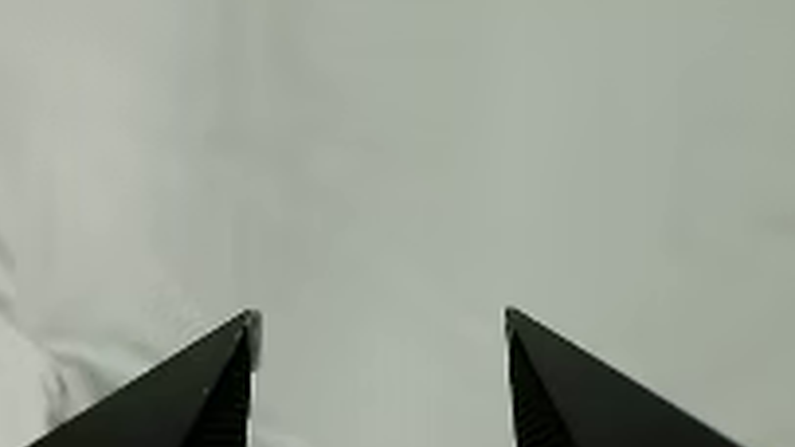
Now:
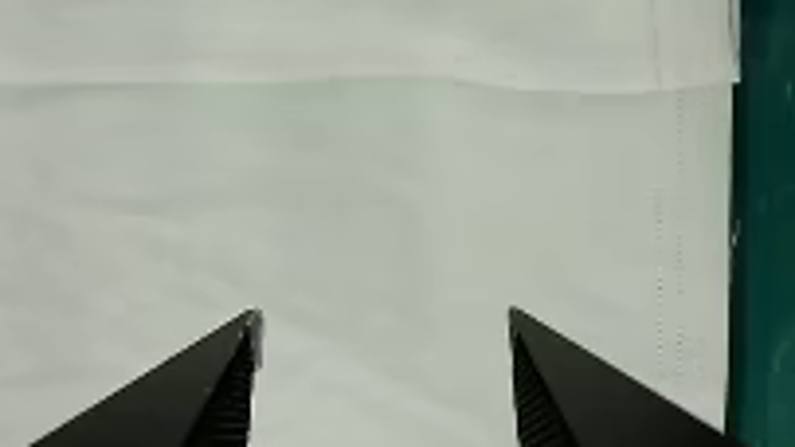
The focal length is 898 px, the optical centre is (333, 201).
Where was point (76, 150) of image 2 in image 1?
[403, 141]
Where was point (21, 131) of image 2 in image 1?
[360, 116]
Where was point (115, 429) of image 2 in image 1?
on the gripper
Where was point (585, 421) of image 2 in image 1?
on the gripper
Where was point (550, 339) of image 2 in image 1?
on the gripper
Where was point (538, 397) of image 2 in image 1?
on the gripper
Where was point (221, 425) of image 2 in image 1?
on the gripper
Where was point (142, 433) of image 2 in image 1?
on the gripper
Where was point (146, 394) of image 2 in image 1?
on the gripper
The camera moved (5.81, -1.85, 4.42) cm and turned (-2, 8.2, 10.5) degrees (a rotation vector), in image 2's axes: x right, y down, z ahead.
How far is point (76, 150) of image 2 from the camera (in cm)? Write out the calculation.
Match in image 1: (403, 141)
Lens distortion: small
With the camera's turn undone = (403, 141) rotated by (2, -8.2, -10.5) degrees = (260, 110)
Disparity in x = 260 - 76 = 184 px
Pixels from centre = 260 - 333 = -73 px
Depth = (focal length · move right - pixels from centre · move ahead) / disparity = (898 · 5.81 - (-73) · 4.42) / 184 = (5217.38 - (-322.66)) / 184 = 5540.04 / 184 = 30.1 cm
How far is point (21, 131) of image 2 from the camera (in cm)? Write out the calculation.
Match in image 1: (360, 116)
Lens distortion: small
With the camera's turn undone = (360, 116) rotated by (2, -8.2, -10.5) degrees = (213, 92)
Disparity in x = 213 - 21 = 192 px
Pixels from centre = 213 - 333 = -120 px
Depth = (focal length · move right - pixels from centre · move ahead) / disparity = (898 · 5.81 - (-120) · 4.42) / 192 = (5217.38 - (-530.4)) / 192 = 5747.78 / 192 = 29.9 cm
